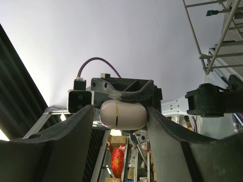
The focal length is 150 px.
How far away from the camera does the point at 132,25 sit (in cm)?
61.2

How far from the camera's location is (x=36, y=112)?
235.6 cm

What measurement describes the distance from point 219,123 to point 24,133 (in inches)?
96.18

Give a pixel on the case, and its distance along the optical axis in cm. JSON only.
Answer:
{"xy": [129, 115], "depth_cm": 12.7}

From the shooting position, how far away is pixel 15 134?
6.620ft

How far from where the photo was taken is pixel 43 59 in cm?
74.7

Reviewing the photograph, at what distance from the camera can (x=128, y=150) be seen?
4.14 meters

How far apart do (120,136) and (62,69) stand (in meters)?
3.89

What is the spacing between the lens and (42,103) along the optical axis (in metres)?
2.45

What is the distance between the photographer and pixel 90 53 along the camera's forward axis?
0.70m

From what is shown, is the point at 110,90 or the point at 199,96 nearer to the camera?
the point at 110,90

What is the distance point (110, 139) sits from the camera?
4.36m

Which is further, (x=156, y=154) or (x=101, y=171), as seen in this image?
(x=101, y=171)

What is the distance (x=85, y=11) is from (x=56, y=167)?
0.65 meters

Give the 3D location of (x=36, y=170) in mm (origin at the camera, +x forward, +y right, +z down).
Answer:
(56, -32, 30)

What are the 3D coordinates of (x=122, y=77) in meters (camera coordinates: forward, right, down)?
(0.761, 0.002, -0.068)

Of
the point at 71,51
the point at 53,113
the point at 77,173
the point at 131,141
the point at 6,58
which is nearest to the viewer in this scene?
the point at 77,173

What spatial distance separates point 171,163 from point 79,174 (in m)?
0.06
